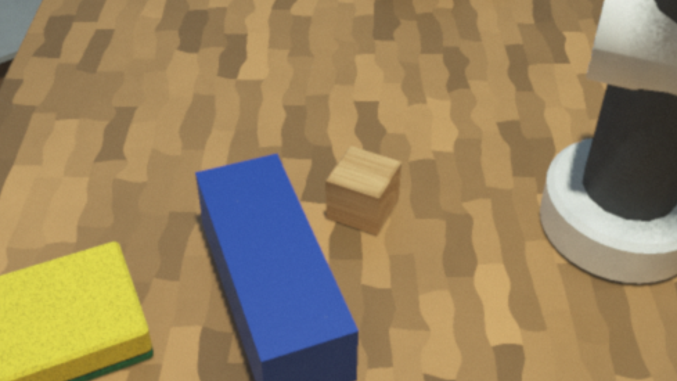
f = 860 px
Query: Can you tell how far the sponge located at (25, 335) is from the camera?
A. 46.0 cm B. 89.8 cm C. 23.6 cm
Result: A
Query: What's the depth to the block located at (277, 281)?
A. 45.9 cm B. 26.9 cm
Result: A
Query: Tell me the distance from the viewpoint to the spot at pixel (348, 219).
A. 13.7 cm B. 54.3 cm C. 27.2 cm
Result: B
Query: Which object lies further away from the lens, the spot at pixel (500, 0) or the spot at pixel (607, 223)?
A. the spot at pixel (500, 0) B. the spot at pixel (607, 223)
Result: A
Query: Depth estimate for the spot at pixel (665, 261), please.
A. 49.7 cm B. 24.4 cm C. 34.8 cm
Result: A
Query: Distance of the spot at pixel (342, 118) from the lens?
A. 62.3 cm B. 42.2 cm C. 28.6 cm
Result: A
Query: What's the depth of the spot at pixel (594, 215) in this frame?
A. 10.9 cm B. 23.5 cm C. 50.6 cm
Result: C
